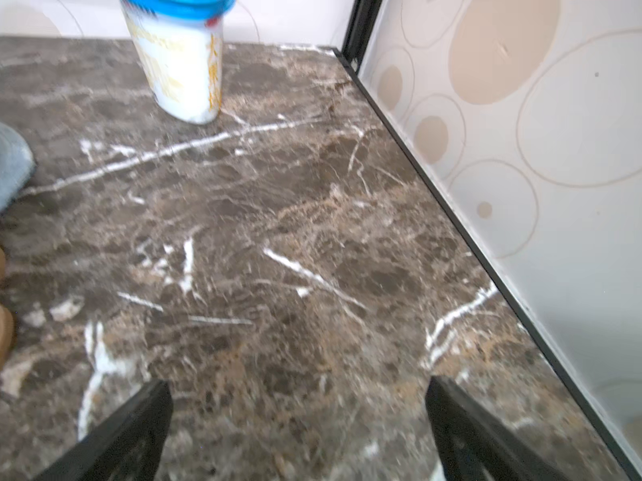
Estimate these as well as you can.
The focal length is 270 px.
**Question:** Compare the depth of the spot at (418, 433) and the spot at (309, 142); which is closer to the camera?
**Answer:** spot at (418, 433)

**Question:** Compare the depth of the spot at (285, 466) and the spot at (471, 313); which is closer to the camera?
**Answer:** spot at (285, 466)

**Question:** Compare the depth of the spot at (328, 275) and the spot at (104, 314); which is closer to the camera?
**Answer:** spot at (104, 314)

